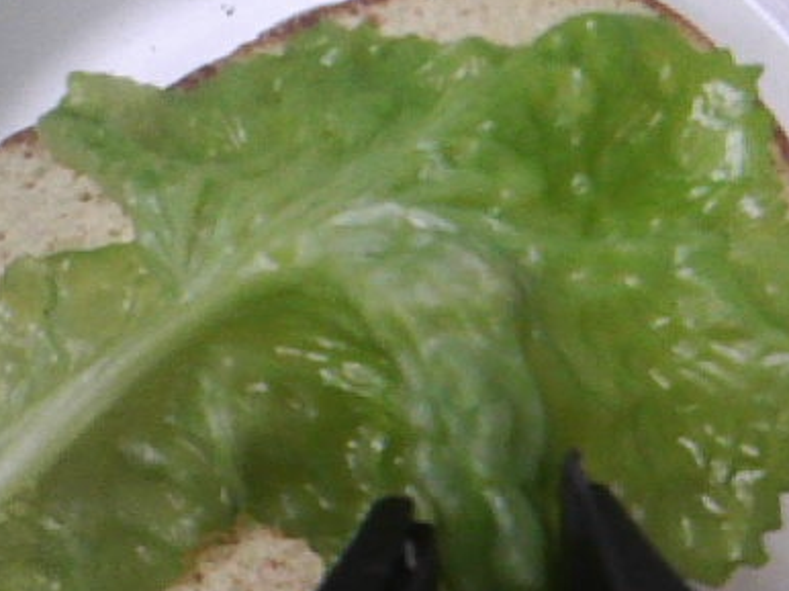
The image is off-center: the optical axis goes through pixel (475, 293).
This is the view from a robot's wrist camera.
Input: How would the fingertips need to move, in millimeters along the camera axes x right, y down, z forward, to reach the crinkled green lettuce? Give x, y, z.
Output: -9, -35, 5
